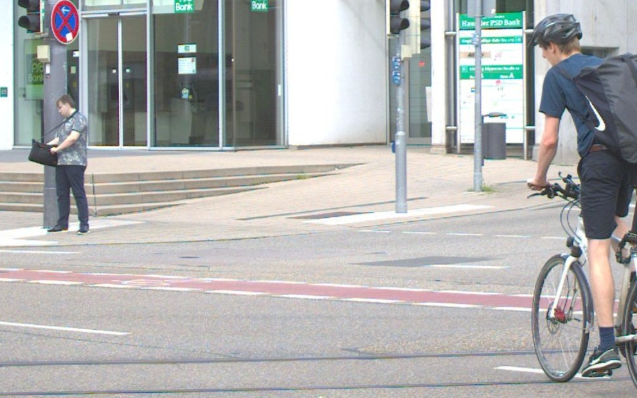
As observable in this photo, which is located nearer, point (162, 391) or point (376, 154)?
point (162, 391)

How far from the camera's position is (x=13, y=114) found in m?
44.7

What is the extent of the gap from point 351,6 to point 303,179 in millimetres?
8105

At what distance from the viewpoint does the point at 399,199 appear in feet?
112

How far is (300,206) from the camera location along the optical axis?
32.9 m

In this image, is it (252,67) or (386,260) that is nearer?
(386,260)

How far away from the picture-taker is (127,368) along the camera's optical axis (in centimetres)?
1292

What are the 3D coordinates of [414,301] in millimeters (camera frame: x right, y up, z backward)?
(752, -800, -17414)

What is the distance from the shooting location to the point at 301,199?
3378cm

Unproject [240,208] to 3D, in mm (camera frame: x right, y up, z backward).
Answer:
(-1150, -143, -32440)

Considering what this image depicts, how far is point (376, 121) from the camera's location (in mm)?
43881

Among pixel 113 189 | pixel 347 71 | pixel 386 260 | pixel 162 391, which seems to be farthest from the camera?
pixel 347 71

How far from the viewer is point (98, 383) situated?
1231 centimetres

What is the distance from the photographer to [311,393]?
1174 centimetres

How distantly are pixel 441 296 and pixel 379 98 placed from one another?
85.8ft

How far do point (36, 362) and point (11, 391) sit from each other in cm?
132

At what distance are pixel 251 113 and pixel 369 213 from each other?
990 cm

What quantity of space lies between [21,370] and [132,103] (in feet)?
113

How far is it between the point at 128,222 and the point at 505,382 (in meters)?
18.3

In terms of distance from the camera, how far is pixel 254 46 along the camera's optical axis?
41222mm

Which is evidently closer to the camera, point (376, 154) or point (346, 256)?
point (346, 256)

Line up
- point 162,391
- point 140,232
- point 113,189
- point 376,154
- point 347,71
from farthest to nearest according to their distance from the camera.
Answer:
point 347,71
point 376,154
point 113,189
point 140,232
point 162,391

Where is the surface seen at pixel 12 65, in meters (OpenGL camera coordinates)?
(-6.21, 2.70, -44.60)
